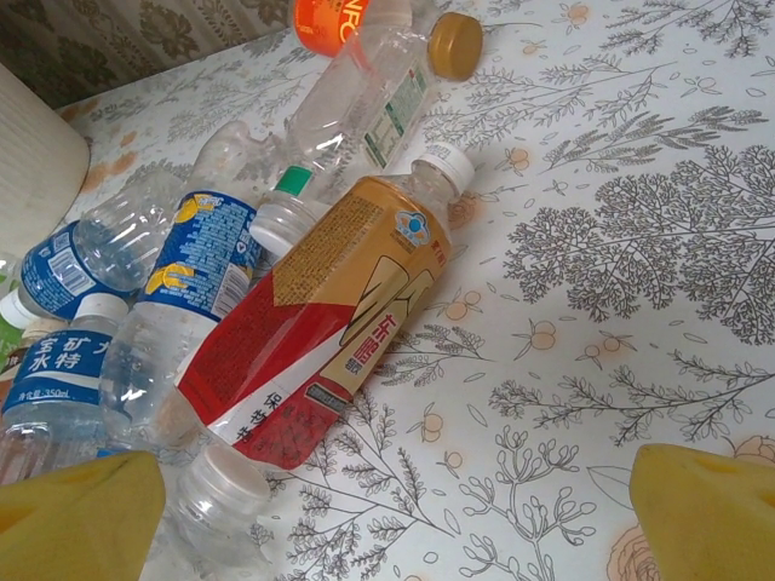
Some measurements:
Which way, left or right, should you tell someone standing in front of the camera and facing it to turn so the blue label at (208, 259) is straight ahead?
Right
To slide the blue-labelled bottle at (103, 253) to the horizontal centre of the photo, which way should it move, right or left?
Right
